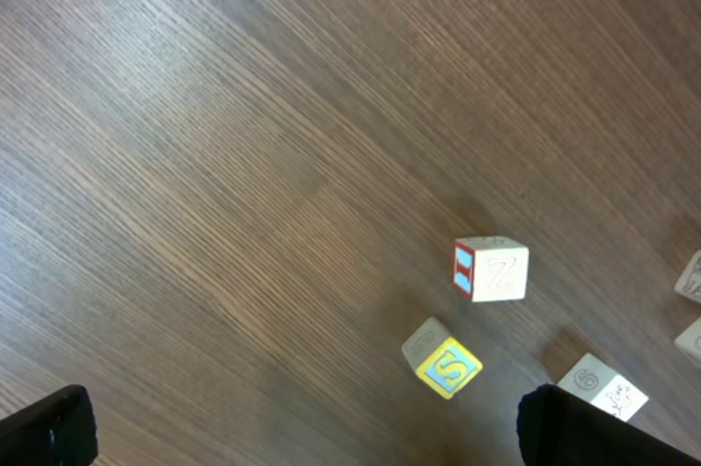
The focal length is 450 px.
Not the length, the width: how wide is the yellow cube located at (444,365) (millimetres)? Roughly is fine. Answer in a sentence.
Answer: Edge to edge, the yellow cube located at (444,365) spans 40 mm.
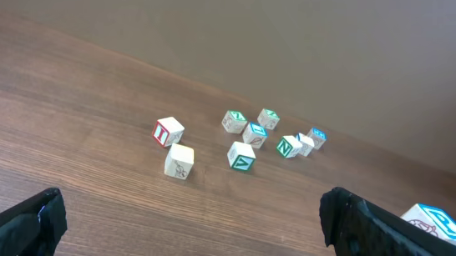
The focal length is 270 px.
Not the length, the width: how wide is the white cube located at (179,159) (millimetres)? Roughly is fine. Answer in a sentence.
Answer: Edge to edge, the white cube located at (179,159) spans 34 mm.
